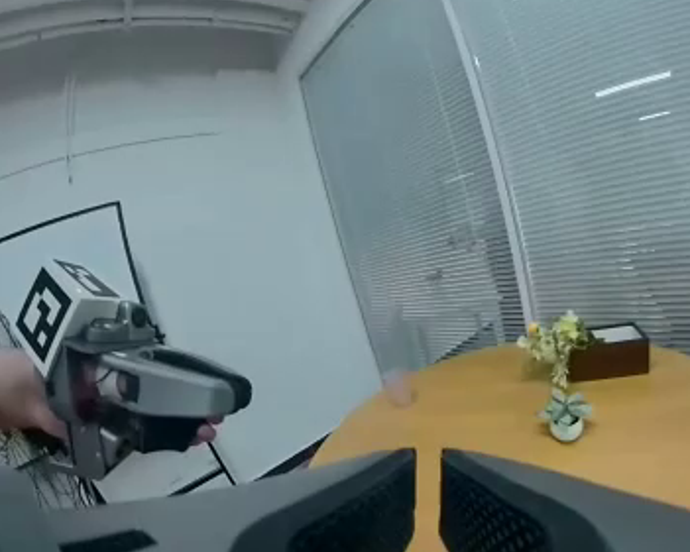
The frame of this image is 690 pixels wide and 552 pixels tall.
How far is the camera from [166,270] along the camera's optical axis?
5.434 feet

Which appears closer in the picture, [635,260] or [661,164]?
[661,164]

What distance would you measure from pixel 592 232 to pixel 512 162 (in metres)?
0.363

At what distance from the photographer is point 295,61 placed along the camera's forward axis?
6.088 ft

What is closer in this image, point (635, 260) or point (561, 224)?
point (635, 260)

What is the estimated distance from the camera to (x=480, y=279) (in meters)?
1.083

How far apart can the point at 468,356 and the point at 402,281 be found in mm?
611

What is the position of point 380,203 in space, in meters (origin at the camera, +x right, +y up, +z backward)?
(0.167, 0.367, -1.489)

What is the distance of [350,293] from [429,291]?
2.233 feet

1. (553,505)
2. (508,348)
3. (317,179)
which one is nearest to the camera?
(553,505)

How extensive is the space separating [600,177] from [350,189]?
1244 mm

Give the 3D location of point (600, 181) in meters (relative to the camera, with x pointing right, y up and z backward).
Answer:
(0.718, 0.308, -0.649)

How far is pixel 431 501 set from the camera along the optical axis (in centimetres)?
40.8

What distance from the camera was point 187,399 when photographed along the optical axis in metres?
0.199

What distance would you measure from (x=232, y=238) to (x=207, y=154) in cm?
55.9

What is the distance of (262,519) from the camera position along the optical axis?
5.6 centimetres

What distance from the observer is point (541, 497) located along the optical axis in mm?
53

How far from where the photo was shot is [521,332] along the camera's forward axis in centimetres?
96.4

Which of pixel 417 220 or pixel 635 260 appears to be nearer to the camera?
pixel 635 260

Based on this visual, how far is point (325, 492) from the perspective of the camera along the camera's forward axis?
2.84 inches

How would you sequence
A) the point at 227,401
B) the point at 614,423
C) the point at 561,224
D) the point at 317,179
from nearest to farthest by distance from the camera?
the point at 227,401 < the point at 614,423 < the point at 561,224 < the point at 317,179

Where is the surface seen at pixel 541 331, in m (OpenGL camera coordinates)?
(0.450, -0.123, -0.577)

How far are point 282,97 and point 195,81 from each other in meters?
0.595
